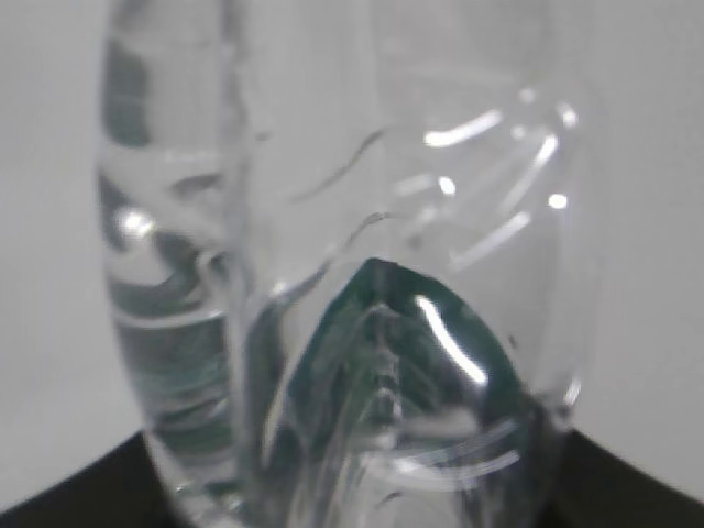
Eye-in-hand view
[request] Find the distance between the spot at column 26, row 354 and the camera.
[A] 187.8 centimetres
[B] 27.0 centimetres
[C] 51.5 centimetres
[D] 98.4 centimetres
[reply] [B] 27.0 centimetres
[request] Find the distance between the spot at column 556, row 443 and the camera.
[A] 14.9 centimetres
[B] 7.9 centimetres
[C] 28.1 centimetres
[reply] [B] 7.9 centimetres
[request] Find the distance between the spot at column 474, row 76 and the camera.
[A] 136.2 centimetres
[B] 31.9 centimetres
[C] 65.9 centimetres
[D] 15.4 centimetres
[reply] [B] 31.9 centimetres
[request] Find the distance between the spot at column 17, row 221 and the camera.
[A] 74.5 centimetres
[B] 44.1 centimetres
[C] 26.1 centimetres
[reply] [C] 26.1 centimetres
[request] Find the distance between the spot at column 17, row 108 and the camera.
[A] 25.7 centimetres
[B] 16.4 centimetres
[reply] [A] 25.7 centimetres
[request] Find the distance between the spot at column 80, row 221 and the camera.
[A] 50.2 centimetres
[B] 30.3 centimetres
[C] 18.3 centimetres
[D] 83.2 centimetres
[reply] [B] 30.3 centimetres
